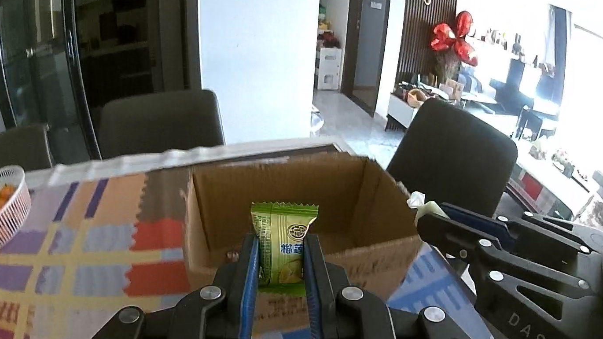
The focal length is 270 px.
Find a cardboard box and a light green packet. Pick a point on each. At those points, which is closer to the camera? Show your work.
Cardboard box: pixel (365, 229), depth: about 36.9 cm
Light green packet: pixel (282, 225), depth: about 11.9 cm
Depths: 11.9 < 36.9
Closer: light green packet
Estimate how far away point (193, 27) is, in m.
1.105
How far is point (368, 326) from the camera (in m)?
0.062
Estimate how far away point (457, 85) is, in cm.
214.4
